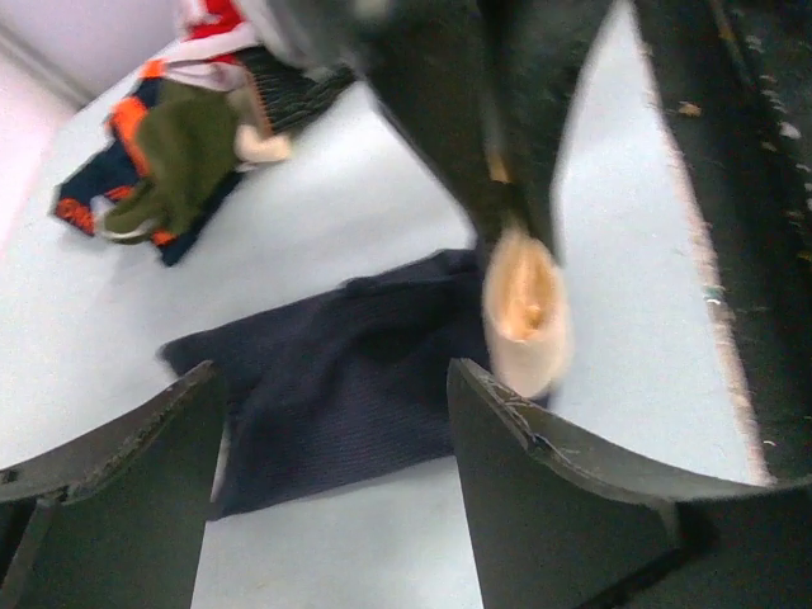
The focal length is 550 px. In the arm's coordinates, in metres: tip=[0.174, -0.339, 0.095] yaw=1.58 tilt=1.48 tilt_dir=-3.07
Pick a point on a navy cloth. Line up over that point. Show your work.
Navy cloth: pixel (331, 362)
Where the gripper would land: (471, 458)
Offset right in the picture ≈ -0.049 m
Offset up in the picture ≈ 0.045 m
Picture right, in the arm's axes = (cos(yaw), sin(yaw)) = (cos(1.58), sin(1.58)) = (-0.009, 1.000)
Picture up, in the arm's axes = (-sin(yaw), cos(yaw)) = (-1.000, -0.009)
Move = offset right · picture right + offset up · picture up = -0.049 · (-0.009, 1.000) + 0.045 · (-1.000, -0.009) = (-0.045, -0.049) m
Target = tip + move = (0.174, -0.339) + (-0.045, -0.049) = (0.129, -0.388) m
Distance to move = √((-0.045)² + (-0.049)²) = 0.067 m
Lined up to begin with (within 0.02 m)? 0.067 ≥ 0.02, so no
